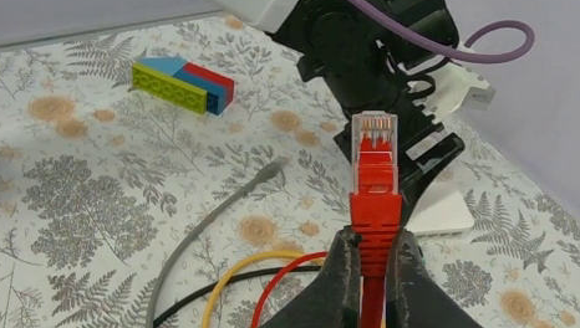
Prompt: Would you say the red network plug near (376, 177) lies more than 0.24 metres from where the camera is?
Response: no

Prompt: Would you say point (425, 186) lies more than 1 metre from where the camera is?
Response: no

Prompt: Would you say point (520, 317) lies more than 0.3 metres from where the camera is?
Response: yes

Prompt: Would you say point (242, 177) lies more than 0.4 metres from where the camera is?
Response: yes

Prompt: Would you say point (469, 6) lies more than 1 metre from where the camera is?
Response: no

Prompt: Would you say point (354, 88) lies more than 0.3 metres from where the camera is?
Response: yes

